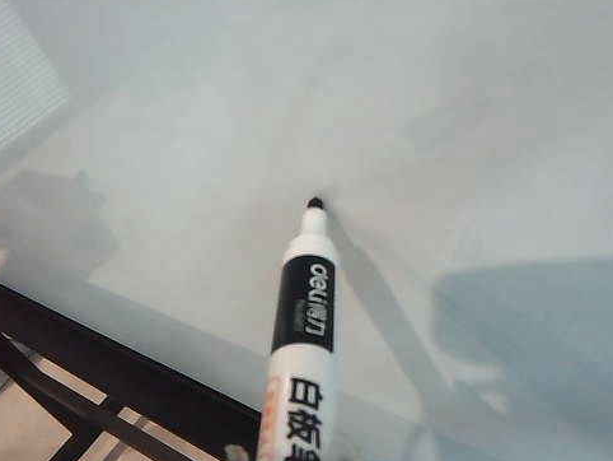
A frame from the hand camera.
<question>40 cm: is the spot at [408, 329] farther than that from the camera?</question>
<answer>No</answer>
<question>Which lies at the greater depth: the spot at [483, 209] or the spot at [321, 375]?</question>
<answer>spot at [483, 209]</answer>
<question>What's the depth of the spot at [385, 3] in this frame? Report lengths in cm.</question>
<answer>11.6</answer>
